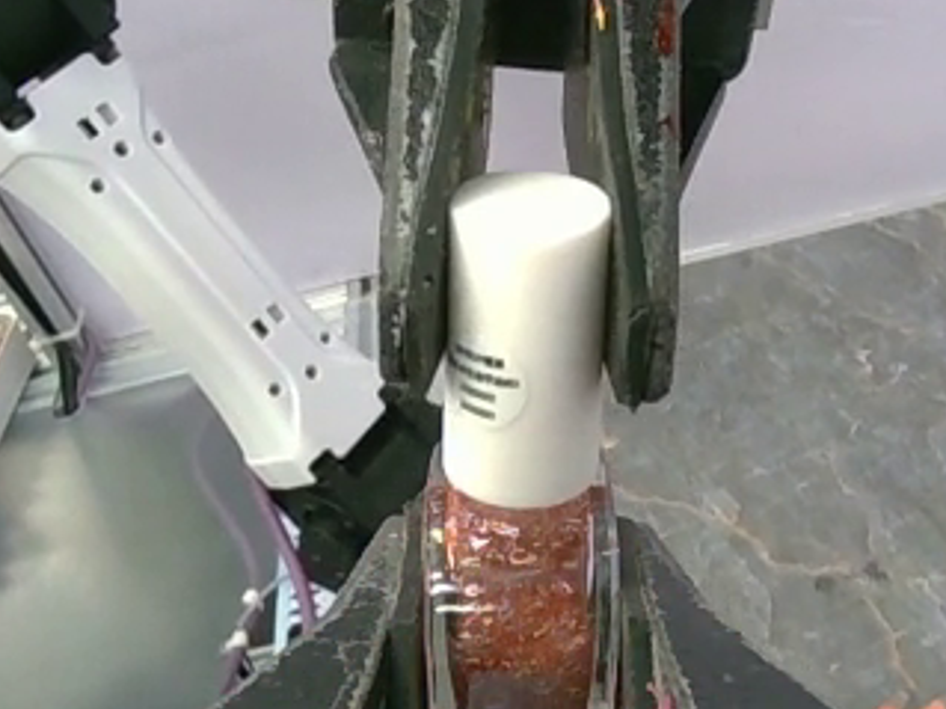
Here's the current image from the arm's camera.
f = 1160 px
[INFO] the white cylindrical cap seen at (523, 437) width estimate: 1.4 cm
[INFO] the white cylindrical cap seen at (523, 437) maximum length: 3.3 cm
